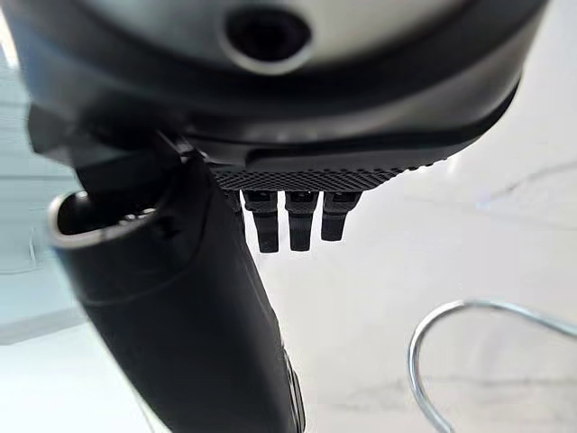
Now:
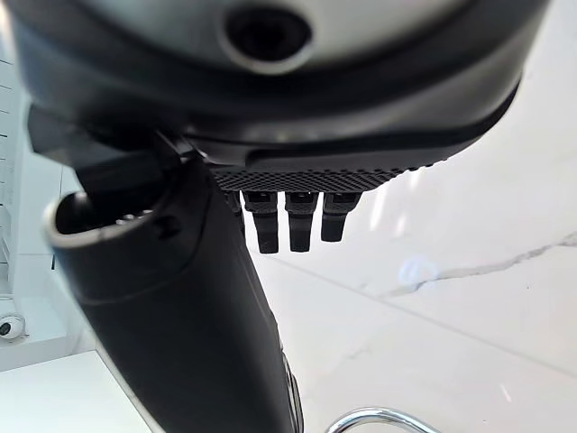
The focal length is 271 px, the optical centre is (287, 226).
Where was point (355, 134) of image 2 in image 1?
on the gripper
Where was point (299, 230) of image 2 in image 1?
on the gripper
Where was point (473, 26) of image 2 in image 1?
on the gripper
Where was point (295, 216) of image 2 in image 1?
on the gripper
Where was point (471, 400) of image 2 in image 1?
out of view
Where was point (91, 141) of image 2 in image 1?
on the gripper
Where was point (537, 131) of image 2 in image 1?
out of view
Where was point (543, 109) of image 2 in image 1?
out of view
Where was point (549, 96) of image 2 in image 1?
out of view
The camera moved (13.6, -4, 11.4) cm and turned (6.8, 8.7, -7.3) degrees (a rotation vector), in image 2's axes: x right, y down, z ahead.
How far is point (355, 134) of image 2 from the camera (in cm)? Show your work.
Same point in image 1: it moves with the camera, so can't triangulate
Estimated depth ≈ 6.6 cm
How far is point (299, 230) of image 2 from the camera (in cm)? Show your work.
Same point in image 1: it moves with the camera, so can't triangulate
Estimated depth ≈ 17.6 cm
